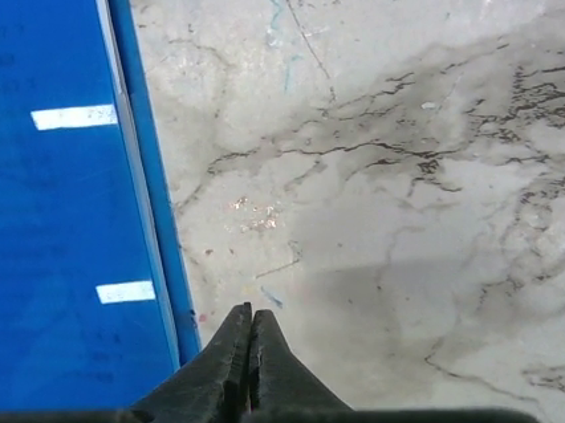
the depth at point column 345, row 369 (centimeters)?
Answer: 18.4 cm.
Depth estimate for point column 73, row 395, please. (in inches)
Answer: 8.5 in.
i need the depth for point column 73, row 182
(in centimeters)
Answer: 19.1 cm.
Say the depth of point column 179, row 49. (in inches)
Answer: 6.8 in.
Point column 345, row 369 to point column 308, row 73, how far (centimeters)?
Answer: 10.2 cm.
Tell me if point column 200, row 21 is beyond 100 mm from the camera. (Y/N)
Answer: Y.
